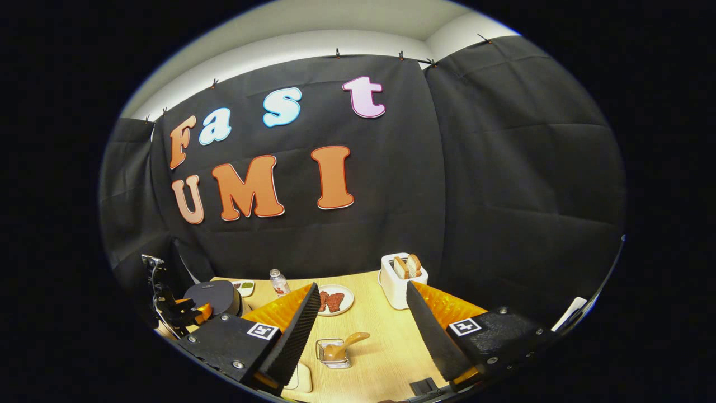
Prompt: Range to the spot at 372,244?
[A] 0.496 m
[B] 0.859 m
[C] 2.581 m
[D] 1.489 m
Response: [B] 0.859 m

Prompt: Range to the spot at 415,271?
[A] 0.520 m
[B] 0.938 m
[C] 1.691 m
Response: [A] 0.520 m

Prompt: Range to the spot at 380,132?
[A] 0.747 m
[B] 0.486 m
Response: [A] 0.747 m

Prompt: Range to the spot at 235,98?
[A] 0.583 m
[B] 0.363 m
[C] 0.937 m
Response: [A] 0.583 m

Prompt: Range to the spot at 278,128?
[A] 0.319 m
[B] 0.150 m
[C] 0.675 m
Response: [C] 0.675 m

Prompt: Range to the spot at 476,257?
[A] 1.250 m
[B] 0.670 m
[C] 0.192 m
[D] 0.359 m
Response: [B] 0.670 m

